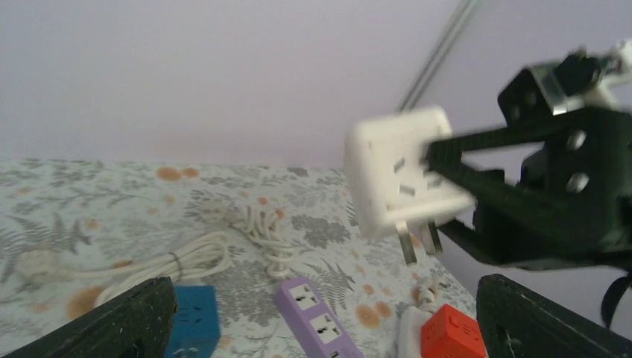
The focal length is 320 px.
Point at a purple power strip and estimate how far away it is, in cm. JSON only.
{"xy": [317, 313], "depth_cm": 42.3}
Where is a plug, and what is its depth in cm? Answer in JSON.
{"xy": [402, 179], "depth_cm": 16.8}
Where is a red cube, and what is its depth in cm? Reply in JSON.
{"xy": [451, 335], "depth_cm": 41.3}
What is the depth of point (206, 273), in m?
0.42
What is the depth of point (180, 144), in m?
0.58
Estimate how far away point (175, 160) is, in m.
0.59
